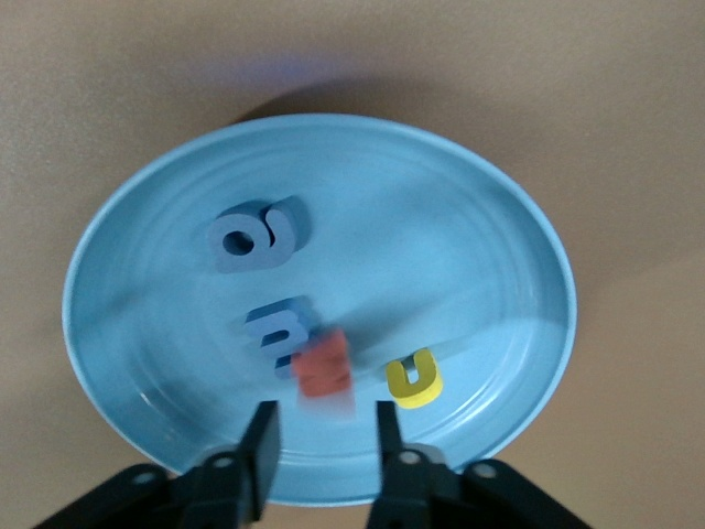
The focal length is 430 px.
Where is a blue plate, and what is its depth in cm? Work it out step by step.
Pixel: (426, 252)
Opposite edges: (63, 310), (575, 310)
Apparent size = 575 - 63 = 512 px
Real size ≈ 18.7 cm
Distance = focal length × real size / apparent size = 430 × 18.7 / 512 = 15.7 cm
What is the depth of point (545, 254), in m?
0.154
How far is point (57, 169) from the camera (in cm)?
15.0
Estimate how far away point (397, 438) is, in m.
0.130
